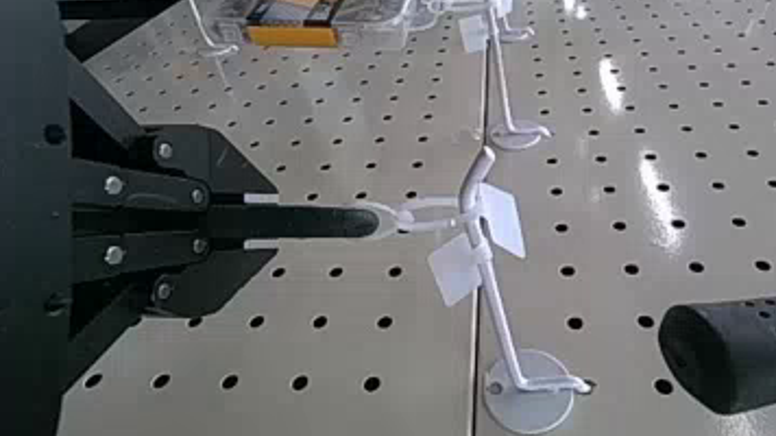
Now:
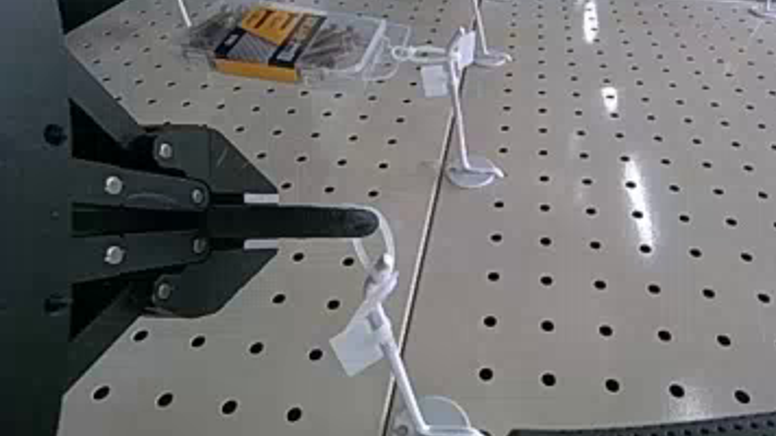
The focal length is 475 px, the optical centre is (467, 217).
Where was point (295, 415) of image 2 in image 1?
[370, 385]
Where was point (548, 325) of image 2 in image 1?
[632, 269]
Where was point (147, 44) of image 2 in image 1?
[166, 60]
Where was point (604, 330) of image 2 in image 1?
[695, 267]
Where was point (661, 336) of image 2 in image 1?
[759, 267]
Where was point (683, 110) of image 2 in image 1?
[723, 56]
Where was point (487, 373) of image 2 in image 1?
[576, 322]
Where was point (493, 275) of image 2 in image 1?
[561, 227]
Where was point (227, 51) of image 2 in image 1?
[260, 17]
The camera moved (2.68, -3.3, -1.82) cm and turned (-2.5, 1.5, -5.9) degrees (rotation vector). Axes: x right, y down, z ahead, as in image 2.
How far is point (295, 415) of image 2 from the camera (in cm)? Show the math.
Same point in image 1: (370, 385)
Lens distortion: small
Corrected for the turn = (370, 385) rotated by (2.5, -1.5, 5.9) degrees = (343, 352)
Disparity in y = 352 - 415 = -63 px
Pixels from centre = 352 - 217 = 135 px
Depth = (focal length * move down - pixels from centre * move ahead) / disparity = (475 * (-3.3) - 135 * (-1.82)) / (-63) = (-1567.5 - (-245.7)) / (-63) = -1321.8 / (-63) = 21.0 cm
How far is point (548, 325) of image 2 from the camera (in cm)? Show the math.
Same point in image 1: (632, 269)
Lens distortion: small
Corrected for the turn = (632, 269) rotated by (2.5, -1.5, 5.9) degrees = (612, 264)
Disparity in x = 612 - 548 = 64 px
Pixels from centre = 612 - 467 = 145 px
Depth = (focal length * move right - pixels from centre * move ahead) / disparity = (475 * 2.68 - 145 * (-1.82)) / 64 = (1273 - (-263.9)) / 64 = 1536.9 / 64 = 24.0 cm
